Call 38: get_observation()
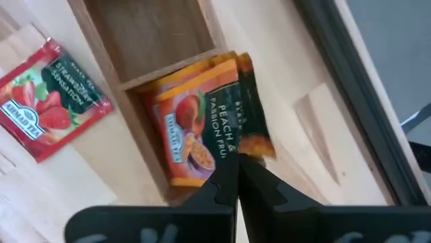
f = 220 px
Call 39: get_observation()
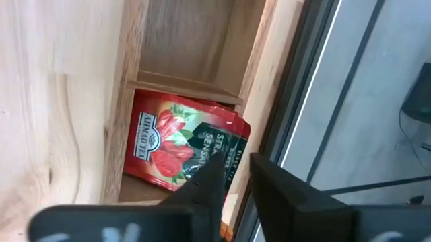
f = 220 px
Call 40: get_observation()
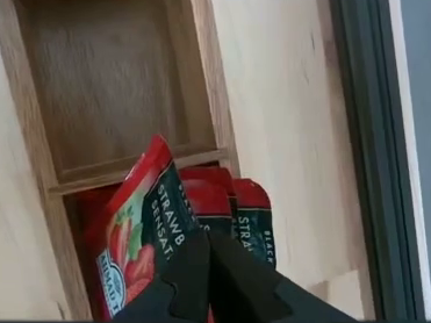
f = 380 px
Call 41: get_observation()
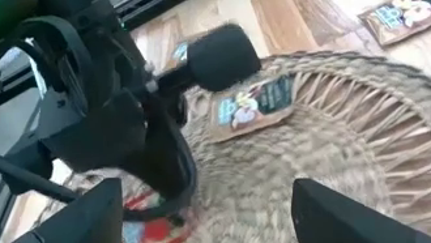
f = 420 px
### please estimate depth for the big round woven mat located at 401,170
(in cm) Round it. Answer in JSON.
{"result_cm": 26}

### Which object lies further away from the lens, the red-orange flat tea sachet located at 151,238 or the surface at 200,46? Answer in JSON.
{"result": "red-orange flat tea sachet located at 151,238"}

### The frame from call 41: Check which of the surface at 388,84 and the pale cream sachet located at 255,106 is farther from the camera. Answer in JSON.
{"result": "pale cream sachet located at 255,106"}

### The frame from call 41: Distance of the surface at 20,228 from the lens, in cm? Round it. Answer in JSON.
{"result_cm": 40}

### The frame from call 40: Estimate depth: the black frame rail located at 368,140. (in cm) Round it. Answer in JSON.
{"result_cm": 22}

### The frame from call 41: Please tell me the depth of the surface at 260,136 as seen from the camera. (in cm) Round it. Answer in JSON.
{"result_cm": 34}

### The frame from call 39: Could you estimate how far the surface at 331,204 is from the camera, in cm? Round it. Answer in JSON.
{"result_cm": 6}

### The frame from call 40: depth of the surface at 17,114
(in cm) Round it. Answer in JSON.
{"result_cm": 16}

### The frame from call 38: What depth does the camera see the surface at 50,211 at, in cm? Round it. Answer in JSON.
{"result_cm": 18}

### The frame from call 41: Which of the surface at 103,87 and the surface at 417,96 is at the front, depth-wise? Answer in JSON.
{"result": "surface at 103,87"}

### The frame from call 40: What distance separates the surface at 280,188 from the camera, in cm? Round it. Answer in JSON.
{"result_cm": 22}

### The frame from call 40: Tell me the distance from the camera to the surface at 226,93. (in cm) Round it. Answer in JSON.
{"result_cm": 19}

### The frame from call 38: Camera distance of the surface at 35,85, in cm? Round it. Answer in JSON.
{"result_cm": 16}

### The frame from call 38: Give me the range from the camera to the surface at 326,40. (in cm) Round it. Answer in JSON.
{"result_cm": 19}

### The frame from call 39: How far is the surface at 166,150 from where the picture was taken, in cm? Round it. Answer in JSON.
{"result_cm": 14}

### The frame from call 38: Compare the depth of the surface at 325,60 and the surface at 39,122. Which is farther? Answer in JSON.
{"result": "surface at 325,60"}

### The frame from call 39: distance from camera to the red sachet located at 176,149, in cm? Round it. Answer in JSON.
{"result_cm": 14}

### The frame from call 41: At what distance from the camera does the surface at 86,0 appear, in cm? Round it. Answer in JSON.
{"result_cm": 22}

